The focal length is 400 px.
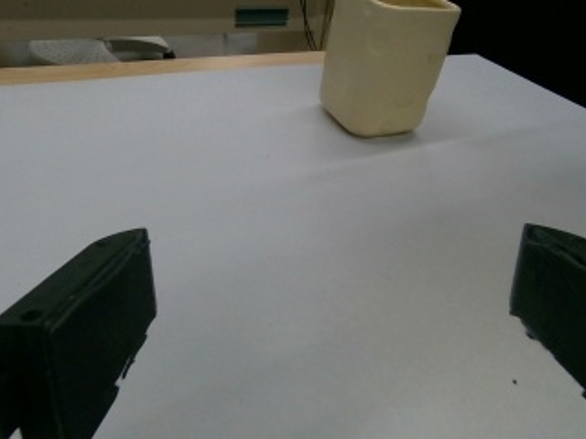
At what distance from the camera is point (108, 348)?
0.07 m

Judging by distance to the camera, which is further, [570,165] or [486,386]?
[570,165]

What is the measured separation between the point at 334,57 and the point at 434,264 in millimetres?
201

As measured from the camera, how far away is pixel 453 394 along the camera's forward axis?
18.4cm

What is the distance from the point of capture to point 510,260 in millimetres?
258

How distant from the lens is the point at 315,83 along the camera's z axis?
0.44 metres

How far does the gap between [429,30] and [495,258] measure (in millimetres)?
178

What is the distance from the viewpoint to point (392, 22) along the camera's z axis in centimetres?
28.8

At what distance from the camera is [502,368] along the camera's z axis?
0.647 feet

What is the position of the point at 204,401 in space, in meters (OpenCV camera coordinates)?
(-0.038, 0.078, 0.168)

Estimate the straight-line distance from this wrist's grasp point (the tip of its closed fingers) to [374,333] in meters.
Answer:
0.11

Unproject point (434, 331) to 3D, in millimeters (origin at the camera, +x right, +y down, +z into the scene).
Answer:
(75, 59, 210)

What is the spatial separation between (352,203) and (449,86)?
11.38 inches

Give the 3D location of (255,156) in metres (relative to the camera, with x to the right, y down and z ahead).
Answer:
(-0.030, -0.050, 0.317)

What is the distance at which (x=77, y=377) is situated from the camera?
2.58 inches

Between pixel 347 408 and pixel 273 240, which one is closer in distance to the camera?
pixel 347 408

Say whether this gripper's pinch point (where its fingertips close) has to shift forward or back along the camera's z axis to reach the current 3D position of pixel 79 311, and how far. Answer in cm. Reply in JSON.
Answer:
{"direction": "back", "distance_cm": 4.8}

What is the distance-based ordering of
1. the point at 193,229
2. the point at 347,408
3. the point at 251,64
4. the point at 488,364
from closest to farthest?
the point at 347,408, the point at 488,364, the point at 193,229, the point at 251,64

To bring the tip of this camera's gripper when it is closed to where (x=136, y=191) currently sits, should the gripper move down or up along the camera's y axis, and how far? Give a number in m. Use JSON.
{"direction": "up", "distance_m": 0.027}

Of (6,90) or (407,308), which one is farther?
(6,90)

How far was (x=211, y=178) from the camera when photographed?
28.8 cm

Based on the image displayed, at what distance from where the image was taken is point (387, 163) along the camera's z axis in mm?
332

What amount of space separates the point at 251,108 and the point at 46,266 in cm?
23.1

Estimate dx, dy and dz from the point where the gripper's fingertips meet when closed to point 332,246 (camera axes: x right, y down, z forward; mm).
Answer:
(15, 9, 136)

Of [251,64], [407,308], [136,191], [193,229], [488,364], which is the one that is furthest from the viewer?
[251,64]

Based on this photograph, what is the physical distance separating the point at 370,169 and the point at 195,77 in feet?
0.72

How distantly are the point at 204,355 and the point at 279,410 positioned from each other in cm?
4.3
